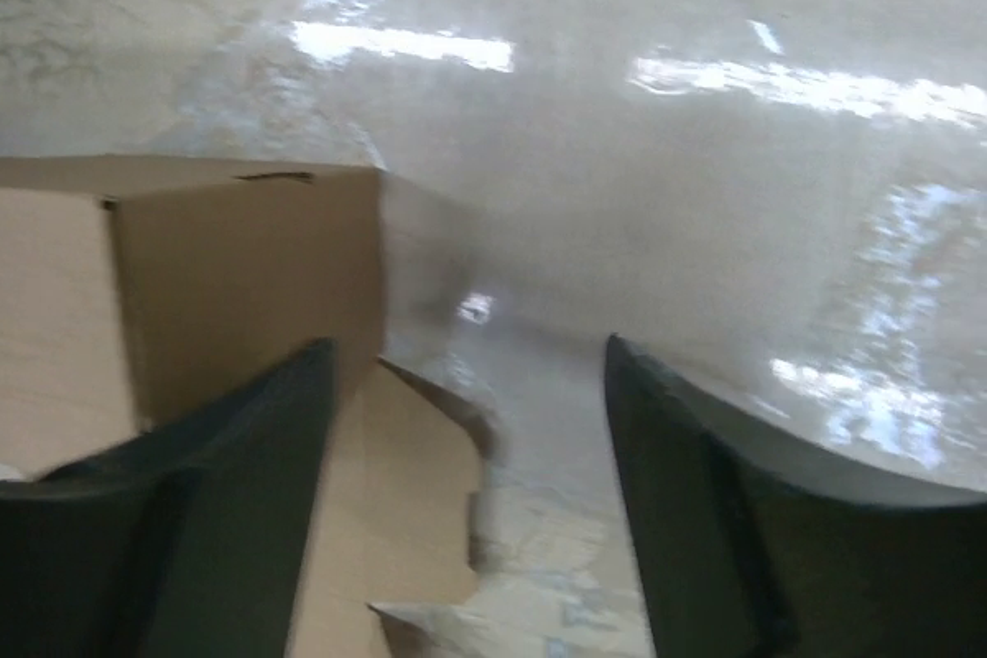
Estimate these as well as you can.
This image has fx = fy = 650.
Distance between end-effector fingertips and the box at pixel (115,288)?
A: 0.07 m B: 0.02 m C: 0.04 m D: 0.14 m
=> A
